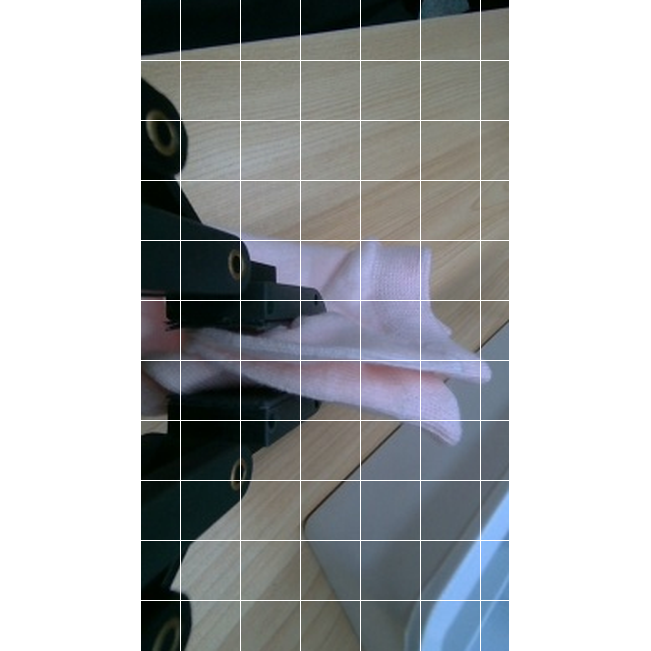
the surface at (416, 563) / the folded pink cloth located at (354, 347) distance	3.6 inches
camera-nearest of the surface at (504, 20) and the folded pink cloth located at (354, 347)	The folded pink cloth located at (354, 347)
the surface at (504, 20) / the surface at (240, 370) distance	14.8 inches
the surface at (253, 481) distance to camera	6.2 inches
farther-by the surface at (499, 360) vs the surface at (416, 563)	4.1 inches
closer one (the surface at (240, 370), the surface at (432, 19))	The surface at (240, 370)
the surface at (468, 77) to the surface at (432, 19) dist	1.8 inches
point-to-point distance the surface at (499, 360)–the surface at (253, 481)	6.4 inches
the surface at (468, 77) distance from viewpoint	10.2 inches
